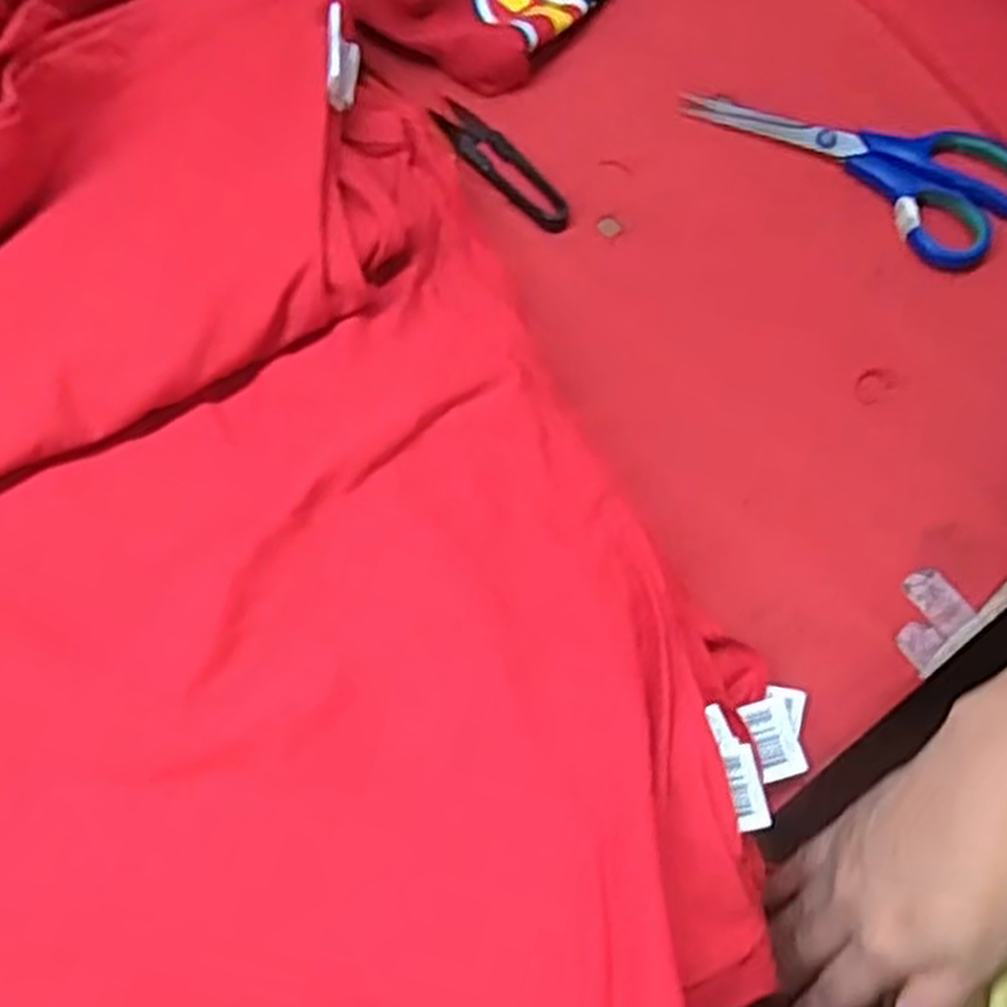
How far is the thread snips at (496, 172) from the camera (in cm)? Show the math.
Endpoints: (434, 109), (566, 231)
True size ≈ 9.3 cm
Size in the image = √((566 - 434)² + (231 - 109)²) = 180 px
Focal length ≈ 930 px
Distance = focal length · true size / size in the image = 930 · 9.3 / 180 = 48.0 cm
